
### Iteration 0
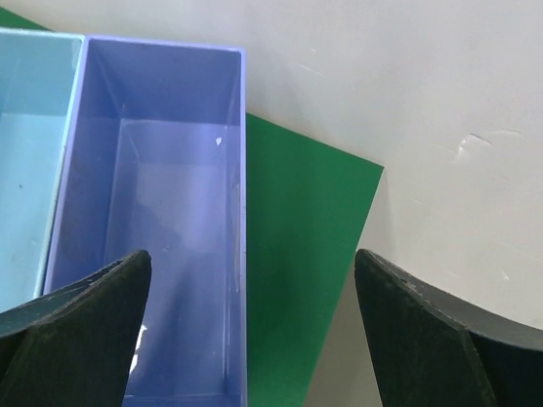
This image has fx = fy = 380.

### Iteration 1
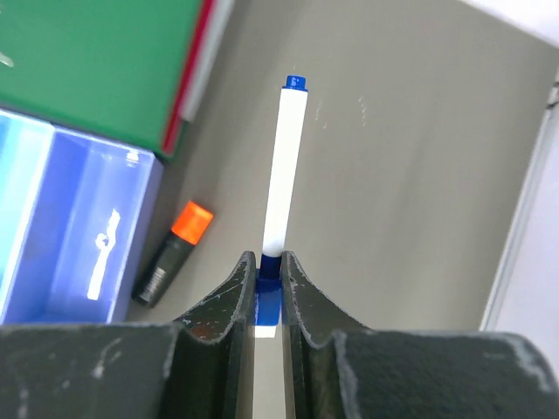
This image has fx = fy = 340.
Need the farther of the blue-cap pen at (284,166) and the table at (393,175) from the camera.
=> The table.
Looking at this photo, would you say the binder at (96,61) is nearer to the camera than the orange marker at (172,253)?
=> Yes.
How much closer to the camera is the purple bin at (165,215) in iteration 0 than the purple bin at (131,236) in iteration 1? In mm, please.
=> 51 millimeters.
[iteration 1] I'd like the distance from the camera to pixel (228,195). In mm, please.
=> Approx. 338 millimeters.
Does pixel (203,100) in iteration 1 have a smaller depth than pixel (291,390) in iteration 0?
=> No.
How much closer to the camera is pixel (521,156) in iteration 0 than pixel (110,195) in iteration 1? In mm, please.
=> 119 millimeters.
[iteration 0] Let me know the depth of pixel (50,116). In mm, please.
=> Approx. 233 millimeters.
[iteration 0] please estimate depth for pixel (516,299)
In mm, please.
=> Approx. 315 millimeters.
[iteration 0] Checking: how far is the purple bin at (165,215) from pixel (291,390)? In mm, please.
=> Approx. 117 millimeters.
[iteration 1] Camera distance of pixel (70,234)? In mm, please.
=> Approx. 314 millimeters.
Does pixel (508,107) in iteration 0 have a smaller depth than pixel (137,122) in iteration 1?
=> Yes.
